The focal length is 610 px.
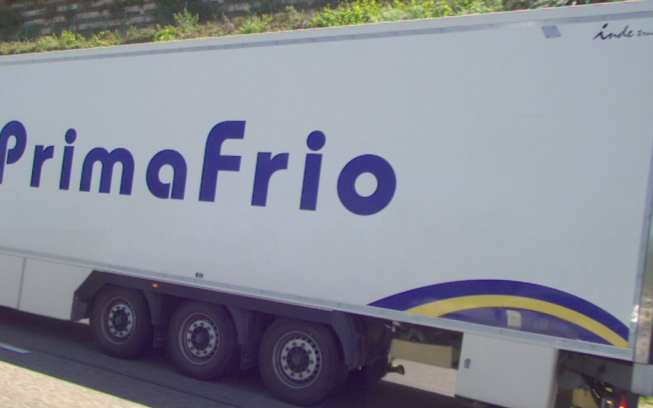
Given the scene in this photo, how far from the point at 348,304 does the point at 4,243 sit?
18.2 feet

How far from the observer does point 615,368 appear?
19.1 ft

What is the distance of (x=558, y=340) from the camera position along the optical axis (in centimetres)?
553

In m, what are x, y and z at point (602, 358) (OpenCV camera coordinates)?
(2.47, 1.36, 5.83)

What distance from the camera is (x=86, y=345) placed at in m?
8.23

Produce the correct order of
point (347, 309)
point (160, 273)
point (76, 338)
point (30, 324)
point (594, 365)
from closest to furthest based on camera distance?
point (594, 365)
point (347, 309)
point (160, 273)
point (76, 338)
point (30, 324)

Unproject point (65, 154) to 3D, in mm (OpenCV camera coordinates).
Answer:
(-3685, -678, 8360)

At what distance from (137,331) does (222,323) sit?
1.52 m

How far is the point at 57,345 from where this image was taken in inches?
307

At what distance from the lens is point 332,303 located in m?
6.39

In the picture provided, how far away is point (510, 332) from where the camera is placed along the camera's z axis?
18.6 feet

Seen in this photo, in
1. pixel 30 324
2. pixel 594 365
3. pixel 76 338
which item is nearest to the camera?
pixel 594 365

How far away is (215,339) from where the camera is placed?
697 cm

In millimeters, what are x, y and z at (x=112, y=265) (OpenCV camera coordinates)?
(-2794, 759, 7697)

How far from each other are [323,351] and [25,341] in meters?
4.22

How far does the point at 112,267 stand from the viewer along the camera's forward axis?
7694 millimetres

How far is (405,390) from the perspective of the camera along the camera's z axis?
8165 millimetres

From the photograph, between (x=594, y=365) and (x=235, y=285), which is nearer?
(x=594, y=365)

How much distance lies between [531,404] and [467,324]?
844mm

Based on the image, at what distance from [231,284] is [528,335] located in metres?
3.14

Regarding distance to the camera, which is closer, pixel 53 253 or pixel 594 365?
pixel 594 365

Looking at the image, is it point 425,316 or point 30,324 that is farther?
point 30,324

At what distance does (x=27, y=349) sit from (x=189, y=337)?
211 centimetres
